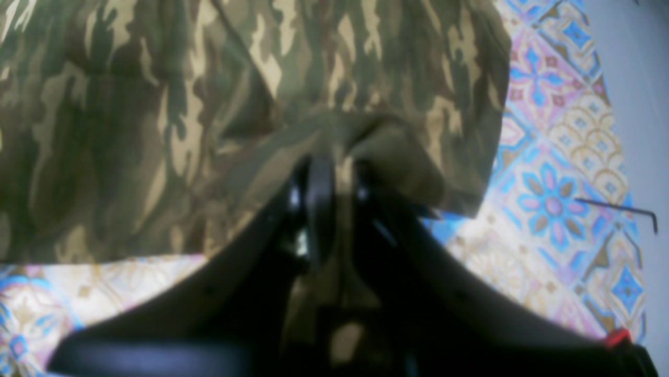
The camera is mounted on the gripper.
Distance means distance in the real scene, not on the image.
Pixel (636, 325) and pixel (23, 343) sit about 446 mm from each other.
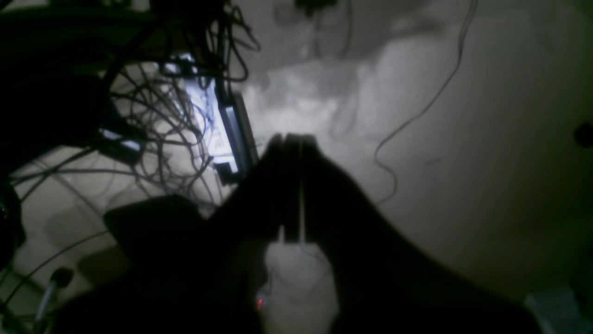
Pixel (481, 52) and pixel (493, 82) sit about 92 mm from each other.
